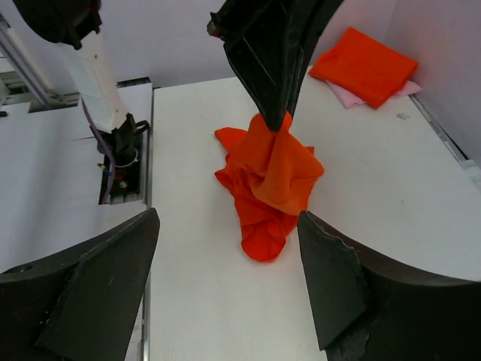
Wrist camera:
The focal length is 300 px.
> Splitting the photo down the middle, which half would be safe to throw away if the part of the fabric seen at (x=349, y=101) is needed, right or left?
Left.
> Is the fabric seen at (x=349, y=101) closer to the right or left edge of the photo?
Right.
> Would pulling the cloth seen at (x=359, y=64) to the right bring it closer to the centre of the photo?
No.
